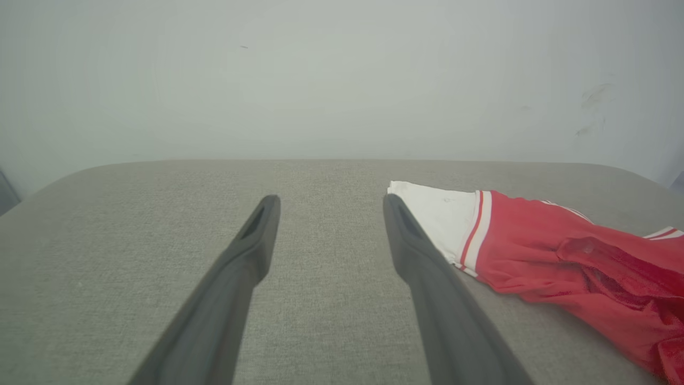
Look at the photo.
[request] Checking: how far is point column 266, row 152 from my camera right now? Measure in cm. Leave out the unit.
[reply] 60.7
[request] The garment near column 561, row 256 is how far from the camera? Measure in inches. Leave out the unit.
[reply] 9.4
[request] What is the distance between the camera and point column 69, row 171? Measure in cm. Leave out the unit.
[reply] 58.0
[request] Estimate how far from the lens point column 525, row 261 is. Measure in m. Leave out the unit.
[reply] 0.242
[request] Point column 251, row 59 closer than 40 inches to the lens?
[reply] yes
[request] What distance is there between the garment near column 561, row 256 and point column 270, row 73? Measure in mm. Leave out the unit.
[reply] 537
